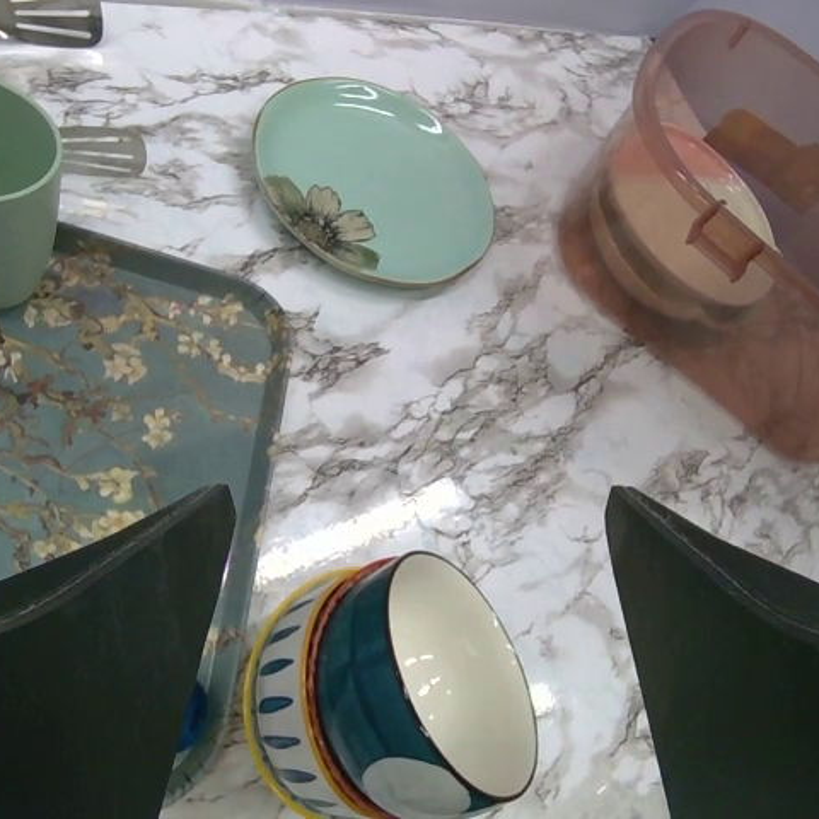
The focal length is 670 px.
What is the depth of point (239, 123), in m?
0.507
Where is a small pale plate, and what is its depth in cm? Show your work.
Location: (367, 178)
Edges: (276, 94), (465, 270)
Size in pixels = √((465 - 276)² + (270 - 94)²) = 258 px
True size ≈ 19.7 cm
Distance from the camera = focal length · true size / size in pixels = 670 · 19.7 / 258 = 51.2 cm
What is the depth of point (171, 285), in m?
0.426
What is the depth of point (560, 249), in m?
0.613
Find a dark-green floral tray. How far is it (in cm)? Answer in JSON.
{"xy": [63, 413], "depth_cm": 36.7}
